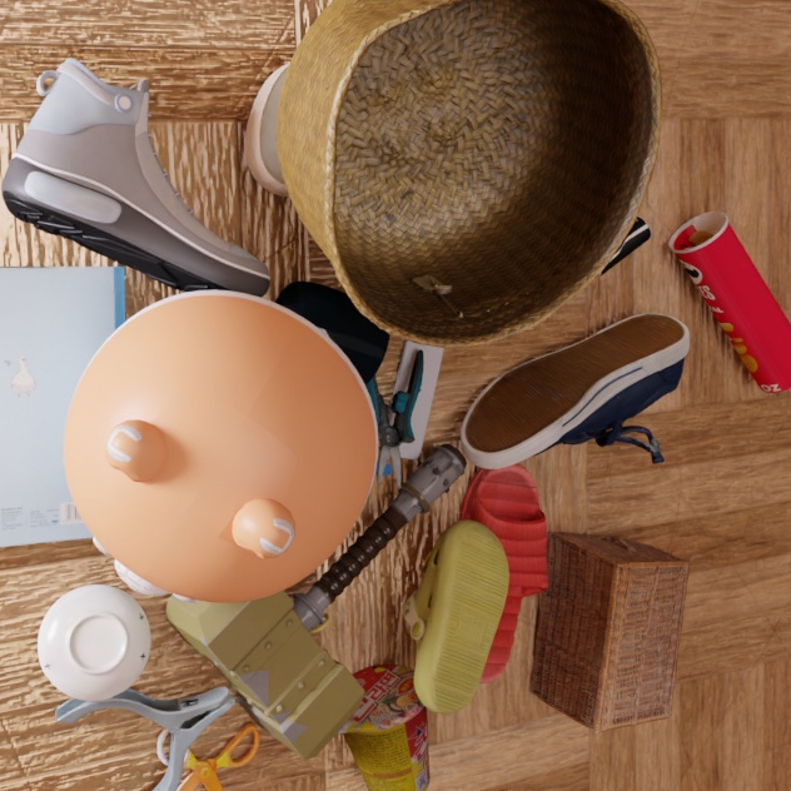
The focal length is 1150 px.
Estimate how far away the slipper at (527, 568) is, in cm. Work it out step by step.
Edge pixels: (479, 469), (504, 670)
Physical size parallel to the image plane ≈ 21.6 cm
Apparent size = √((504 - 479)² + (670 - 469)²) = 203 px
Depth = focal length · physical size / apparent size = 1150 · 21.6 / 203 = 122.4 cm
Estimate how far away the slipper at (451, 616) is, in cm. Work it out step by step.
Edge pixels: (483, 525), (424, 707)
Physical size parallel to the image plane ≈ 19.3 cm
Apparent size = √((483 - 424)² + (707 - 525)²) = 191 px
Depth = focal length · physical size / apparent size = 1150 · 19.3 / 191 = 116.2 cm
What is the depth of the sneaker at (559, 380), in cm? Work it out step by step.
Edge pixels: (461, 449), (688, 330)
Physical size parallel to the image plane ≈ 27.6 cm
Apparent size = √((688 - 461)² + (449 - 330)²) = 256 px
Depth = focal length · physical size / apparent size = 1150 · 27.6 / 256 = 124.0 cm
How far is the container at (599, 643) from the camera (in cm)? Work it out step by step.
Edge pixels: (608, 535), (608, 729)
Physical size parallel to the image plane ≈ 21.2 cm
Apparent size = 729 - 535 = 194 px
Depth = focal length · physical size / apparent size = 1150 · 21.2 / 194 = 125.7 cm
